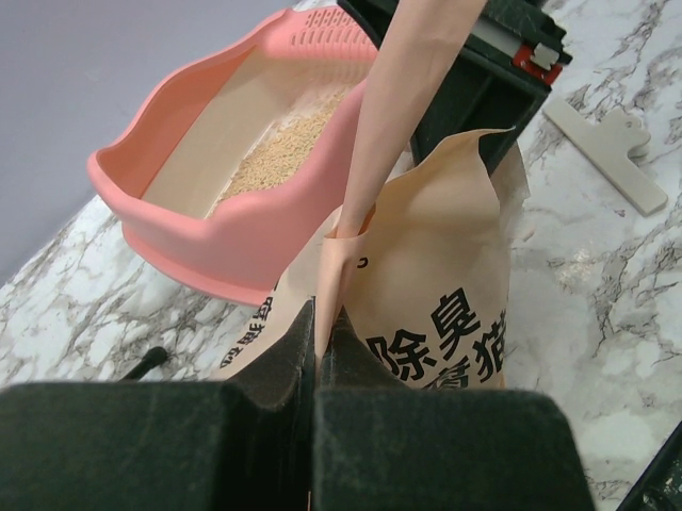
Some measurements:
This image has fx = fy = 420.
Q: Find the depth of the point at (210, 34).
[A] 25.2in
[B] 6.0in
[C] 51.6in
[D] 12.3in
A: A
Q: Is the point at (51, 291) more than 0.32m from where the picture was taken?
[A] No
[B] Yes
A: B
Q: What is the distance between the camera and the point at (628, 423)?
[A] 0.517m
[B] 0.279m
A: B
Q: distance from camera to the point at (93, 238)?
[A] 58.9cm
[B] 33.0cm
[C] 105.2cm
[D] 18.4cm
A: A
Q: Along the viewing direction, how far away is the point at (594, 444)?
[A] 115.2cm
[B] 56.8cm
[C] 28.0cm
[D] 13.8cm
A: C
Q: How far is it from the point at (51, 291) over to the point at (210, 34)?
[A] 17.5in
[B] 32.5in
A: A
